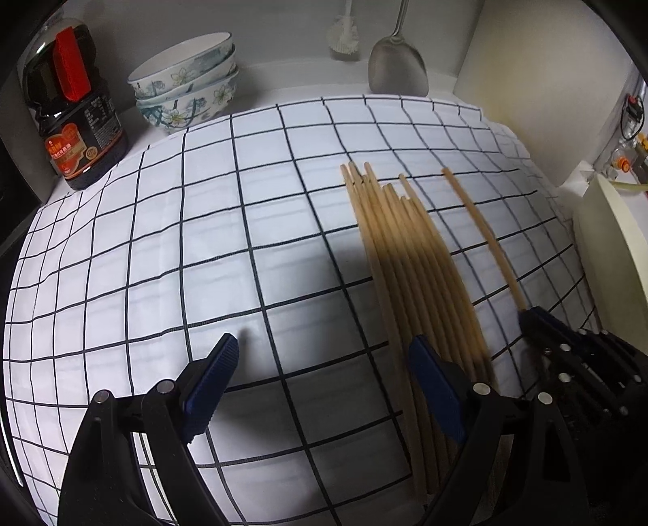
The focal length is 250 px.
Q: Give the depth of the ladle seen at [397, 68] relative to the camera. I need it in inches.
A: 8.7 in
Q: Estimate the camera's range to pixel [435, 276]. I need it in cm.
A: 14.9 cm
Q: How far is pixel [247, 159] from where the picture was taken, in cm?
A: 18.6 cm
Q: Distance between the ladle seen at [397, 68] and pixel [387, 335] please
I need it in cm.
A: 30.2 cm
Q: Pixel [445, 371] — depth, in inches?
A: 3.2 in
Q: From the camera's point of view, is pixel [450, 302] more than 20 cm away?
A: no
